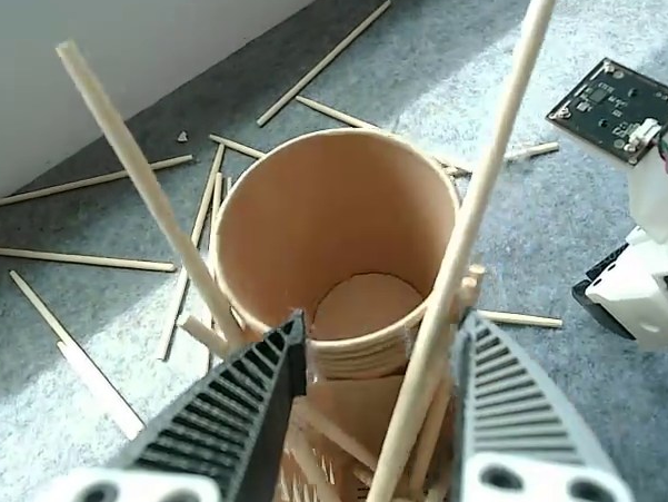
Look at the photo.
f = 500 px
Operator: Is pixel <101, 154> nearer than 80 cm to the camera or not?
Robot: yes
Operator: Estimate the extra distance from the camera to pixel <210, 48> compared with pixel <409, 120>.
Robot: 8.2 cm
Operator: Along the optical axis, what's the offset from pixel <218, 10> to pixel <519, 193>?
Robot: -12.4 cm
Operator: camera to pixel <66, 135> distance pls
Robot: 46.0 cm
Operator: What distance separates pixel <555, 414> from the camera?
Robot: 8.9 cm
